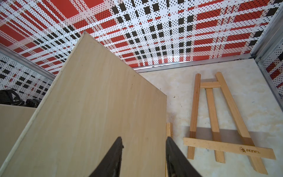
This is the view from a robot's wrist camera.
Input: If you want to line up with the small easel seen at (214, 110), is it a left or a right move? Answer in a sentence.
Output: In the photo, the small easel seen at (214, 110) is found to the right of the gripper.
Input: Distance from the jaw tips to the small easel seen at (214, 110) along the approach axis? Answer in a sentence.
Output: Along the tool axis, the small easel seen at (214, 110) sits beyond the tool tip by 8.0 inches.
